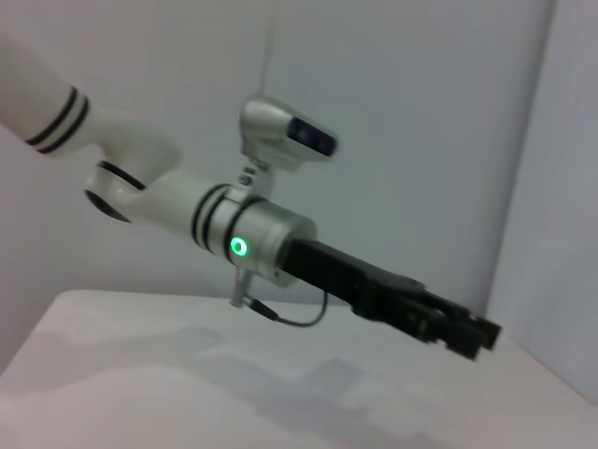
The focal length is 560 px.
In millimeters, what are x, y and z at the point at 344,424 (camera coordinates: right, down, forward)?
(35, 178, 513)

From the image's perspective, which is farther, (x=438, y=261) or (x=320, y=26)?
(x=438, y=261)

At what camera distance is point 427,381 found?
611mm

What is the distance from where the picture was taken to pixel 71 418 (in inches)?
18.27

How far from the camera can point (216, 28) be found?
66.6 centimetres

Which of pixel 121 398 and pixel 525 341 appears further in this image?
pixel 525 341

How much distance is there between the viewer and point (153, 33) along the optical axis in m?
0.658

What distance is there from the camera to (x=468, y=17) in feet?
2.338

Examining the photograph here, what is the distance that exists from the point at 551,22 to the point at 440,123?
18.7cm

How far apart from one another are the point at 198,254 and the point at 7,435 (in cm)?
34.5

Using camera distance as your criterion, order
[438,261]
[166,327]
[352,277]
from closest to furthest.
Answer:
[352,277], [166,327], [438,261]

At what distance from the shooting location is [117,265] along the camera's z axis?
0.734 m

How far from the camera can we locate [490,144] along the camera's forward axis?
0.762 metres

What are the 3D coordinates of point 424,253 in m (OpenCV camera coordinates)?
(0.167, 0.036, 0.790)

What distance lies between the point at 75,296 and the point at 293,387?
0.306 m

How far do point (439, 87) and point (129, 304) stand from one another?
1.559 ft

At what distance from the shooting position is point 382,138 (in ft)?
2.413

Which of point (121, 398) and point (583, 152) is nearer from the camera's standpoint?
point (121, 398)

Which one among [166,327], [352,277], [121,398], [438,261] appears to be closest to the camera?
[352,277]

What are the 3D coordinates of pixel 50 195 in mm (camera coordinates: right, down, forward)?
(-311, -38, 698)

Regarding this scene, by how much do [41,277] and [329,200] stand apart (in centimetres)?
38.1

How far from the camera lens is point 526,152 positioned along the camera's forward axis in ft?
2.491

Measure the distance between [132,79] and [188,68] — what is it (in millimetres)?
67
